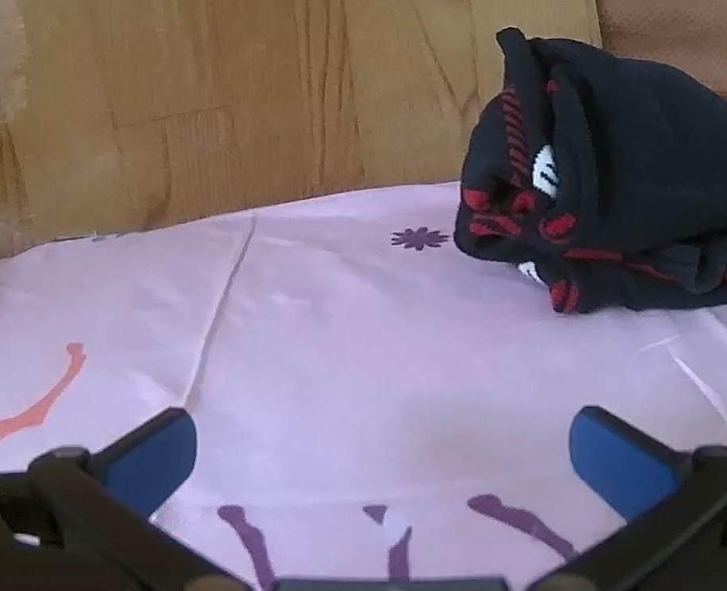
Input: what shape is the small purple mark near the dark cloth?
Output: it's shaped like a little flower or starburst with pointed petals.
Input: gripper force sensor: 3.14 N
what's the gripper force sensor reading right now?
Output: the gripper force sensor reads 3.14 N.
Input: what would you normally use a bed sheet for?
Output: it's normally used to cover a mattress so it's clean and comfy to sleep on.
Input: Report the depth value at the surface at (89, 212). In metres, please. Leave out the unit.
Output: 0.427
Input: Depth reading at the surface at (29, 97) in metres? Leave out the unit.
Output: 0.377
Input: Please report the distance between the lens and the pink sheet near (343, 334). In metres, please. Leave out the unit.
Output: 0.276
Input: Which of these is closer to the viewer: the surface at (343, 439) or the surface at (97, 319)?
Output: surface at (343, 439)
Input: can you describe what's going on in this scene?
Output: a pale pinkish-lilac sheet with purple and orange markings is spread out in front of the gripper. a bunched-up dark cloth item with red and white details sits on it at the upper right. there's a wooden surface behind the sheet.
